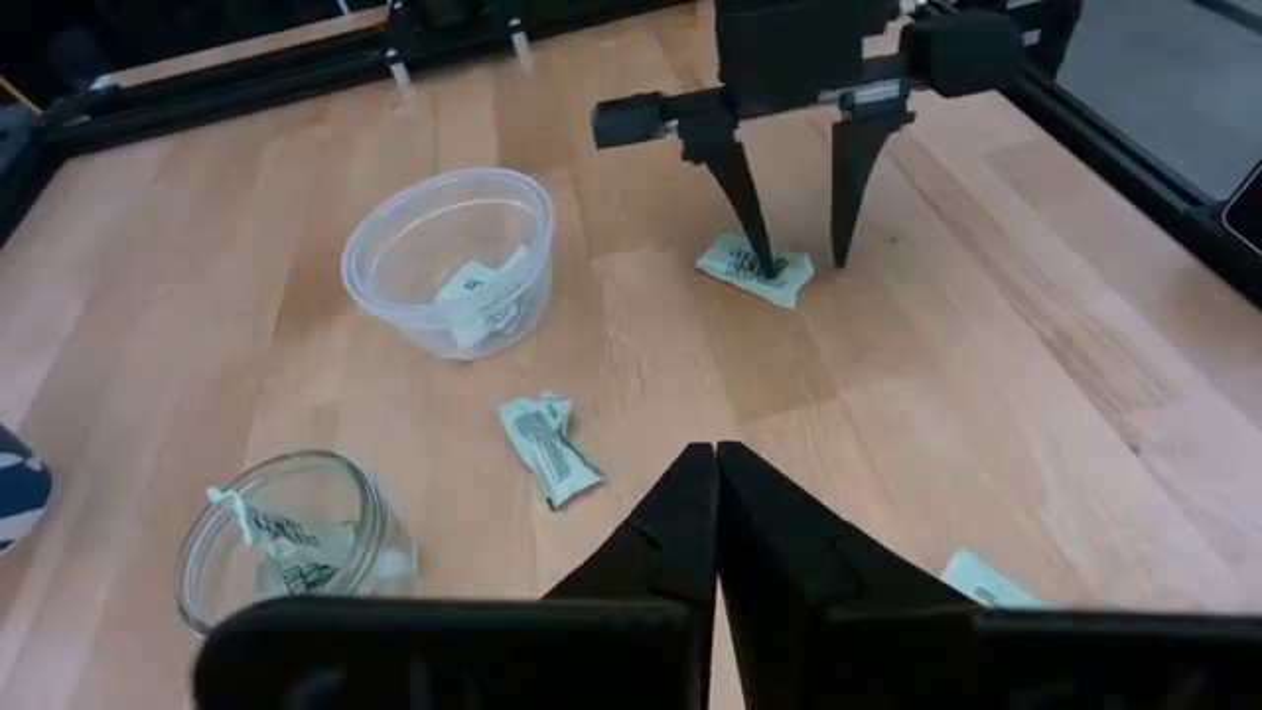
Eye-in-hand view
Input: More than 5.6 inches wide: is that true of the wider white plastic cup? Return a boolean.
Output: False
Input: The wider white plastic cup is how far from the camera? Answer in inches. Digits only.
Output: 13.9
